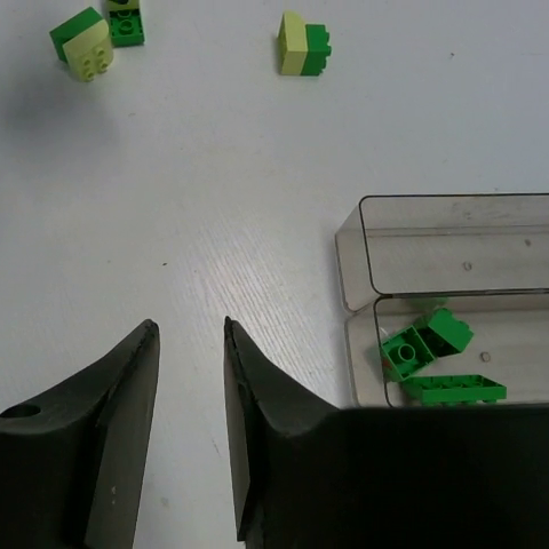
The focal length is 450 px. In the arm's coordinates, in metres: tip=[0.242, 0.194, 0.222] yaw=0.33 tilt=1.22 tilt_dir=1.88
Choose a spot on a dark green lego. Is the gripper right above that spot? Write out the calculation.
Dark green lego: at (126, 25)
Spot straight below the gripper: (184, 390)
Error right in the image ≈ -0.067 m
Error up in the image ≈ 0.344 m
Image right, in the arm's axes = (cos(yaw), sin(yaw)) = (cos(0.33), sin(0.33)) = (0.946, 0.324)
Image up, in the arm's axes = (-sin(yaw), cos(yaw)) = (-0.324, 0.946)
Move = error right · image right + error up · image up = -0.067 · (0.946, 0.324) + 0.344 · (-0.324, 0.946) = (-0.175, 0.304) m
Goal = tip + move = (0.242, 0.194) + (-0.175, 0.304) = (0.067, 0.498) m
Length of the move = √((-0.175)² + 0.304²) = 0.351 m
Lined up (within 0.02 m)? 0.351 ≥ 0.02, so no
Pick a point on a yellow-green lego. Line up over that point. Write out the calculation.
Yellow-green lego: at (88, 52)
Spot straight below the gripper: (184, 390)
Error right in the image ≈ -0.094 m
Error up in the image ≈ 0.289 m
Image right, in the arm's axes = (cos(yaw), sin(yaw)) = (cos(0.33), sin(0.33)) = (0.946, 0.324)
Image up, in the arm's axes = (-sin(yaw), cos(yaw)) = (-0.324, 0.946)
Move = error right · image right + error up · image up = -0.094 · (0.946, 0.324) + 0.289 · (-0.324, 0.946) = (-0.183, 0.243) m
Goal = tip + move = (0.242, 0.194) + (-0.183, 0.243) = (0.059, 0.437) m
Length of the move = √((-0.183)² + 0.243²) = 0.304 m
Lined up already (within 0.02 m)? 0.304 ≥ 0.02, so no
